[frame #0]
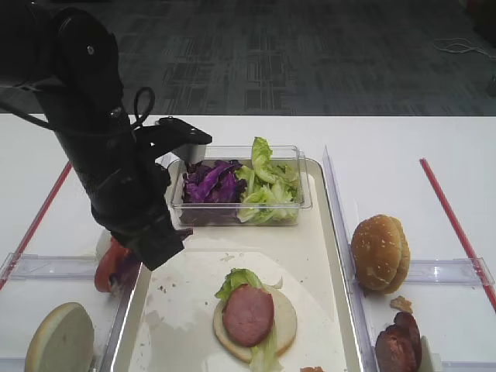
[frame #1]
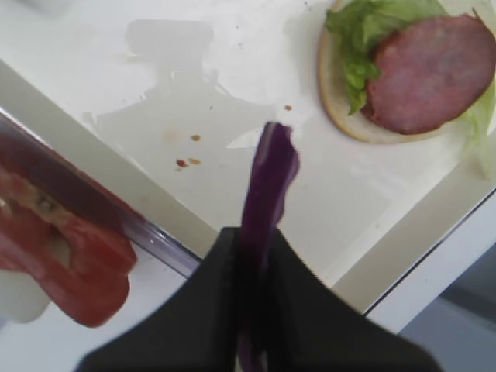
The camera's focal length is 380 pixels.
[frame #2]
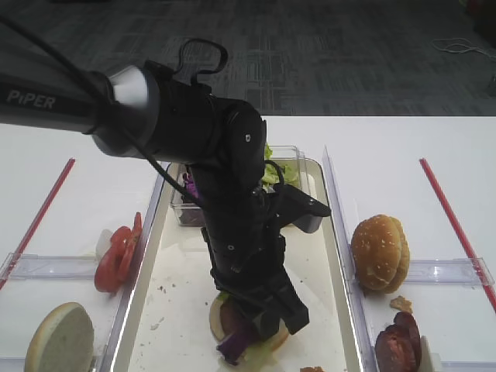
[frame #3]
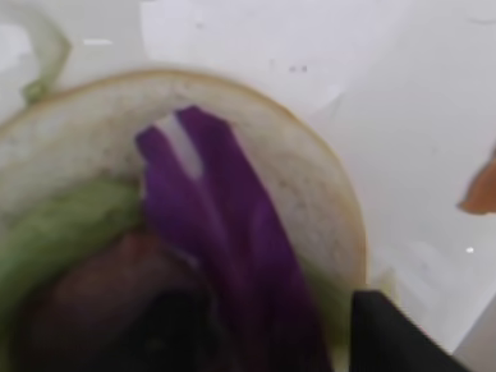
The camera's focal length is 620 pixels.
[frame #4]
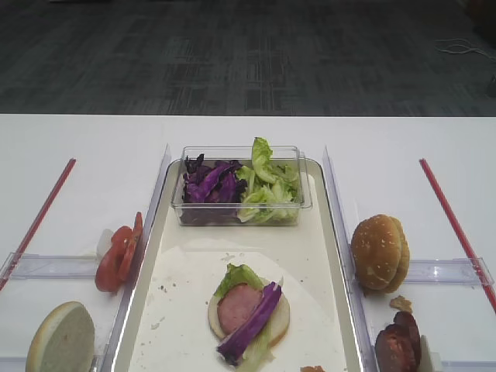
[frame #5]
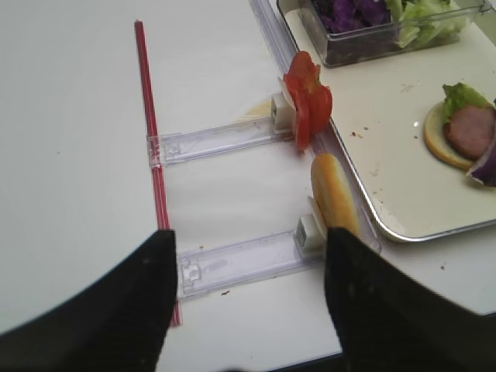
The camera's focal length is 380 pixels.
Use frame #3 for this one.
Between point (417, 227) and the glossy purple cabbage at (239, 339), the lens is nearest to the glossy purple cabbage at (239, 339).
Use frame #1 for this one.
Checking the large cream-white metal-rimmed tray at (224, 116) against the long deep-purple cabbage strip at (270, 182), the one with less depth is the long deep-purple cabbage strip.
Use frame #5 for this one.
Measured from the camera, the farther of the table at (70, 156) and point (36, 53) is point (36, 53).
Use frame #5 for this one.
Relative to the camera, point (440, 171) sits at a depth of 0.373 m.
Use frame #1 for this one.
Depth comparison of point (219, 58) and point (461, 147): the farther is point (461, 147).
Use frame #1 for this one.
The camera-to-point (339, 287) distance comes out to 0.235 m.
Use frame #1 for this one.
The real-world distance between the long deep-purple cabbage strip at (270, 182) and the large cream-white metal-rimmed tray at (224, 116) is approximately 0.100 m.
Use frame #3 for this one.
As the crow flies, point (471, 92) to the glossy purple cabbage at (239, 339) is 0.079 m.
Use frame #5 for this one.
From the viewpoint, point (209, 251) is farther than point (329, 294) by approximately 0.226 m.
